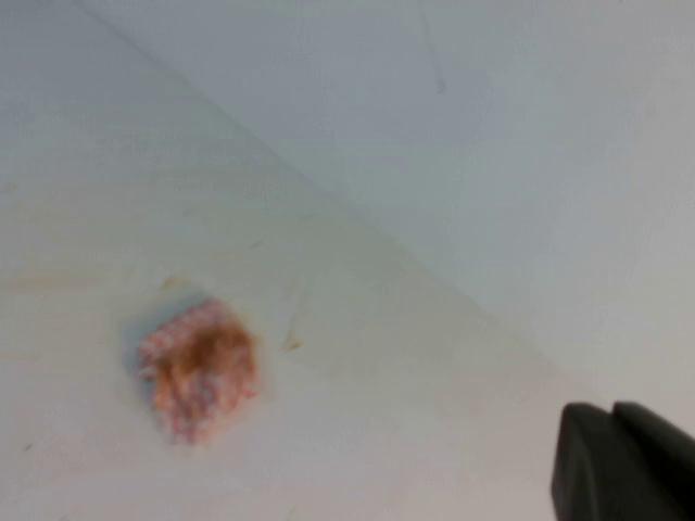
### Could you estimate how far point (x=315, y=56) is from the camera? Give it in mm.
Its depth is about 702 mm.

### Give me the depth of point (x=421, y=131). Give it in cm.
67.6 cm, roughly.

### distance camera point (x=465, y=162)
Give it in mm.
It's about 667 mm away.

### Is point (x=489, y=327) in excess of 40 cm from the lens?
yes

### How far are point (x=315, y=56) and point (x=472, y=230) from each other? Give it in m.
I get 0.251 m.

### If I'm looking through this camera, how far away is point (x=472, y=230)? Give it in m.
About 0.704 m.

